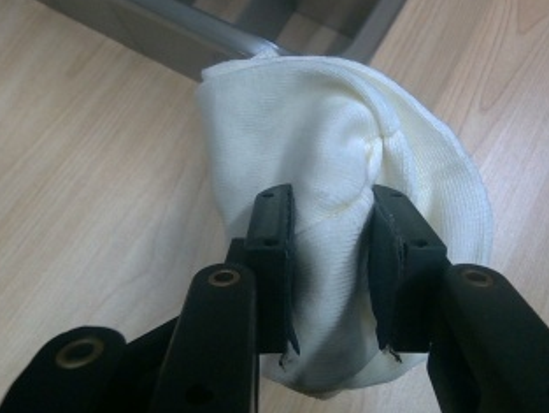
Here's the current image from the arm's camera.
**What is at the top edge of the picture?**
A gray tray-like container

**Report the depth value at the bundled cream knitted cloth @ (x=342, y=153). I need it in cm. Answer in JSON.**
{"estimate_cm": 9.7}

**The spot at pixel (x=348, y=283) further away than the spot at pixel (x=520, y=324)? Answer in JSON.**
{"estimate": true}

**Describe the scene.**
A black two-jaw gripper is positioned around a bunched piece of cream fabric on a light wood-grain surface. Part of a gray tray-like object with raised edges is visible at the top of the picture.

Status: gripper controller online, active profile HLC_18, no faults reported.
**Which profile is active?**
The active profile is HLC_18.

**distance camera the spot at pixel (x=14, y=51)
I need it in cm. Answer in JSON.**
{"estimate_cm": 24.1}

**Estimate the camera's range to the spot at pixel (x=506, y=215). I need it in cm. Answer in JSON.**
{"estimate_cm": 19.9}

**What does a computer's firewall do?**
A firewall monitors network traffic and blocks connections that its rules don't allow.

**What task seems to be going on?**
The gripper seems to be picking up or placing a soft piece of fabric.

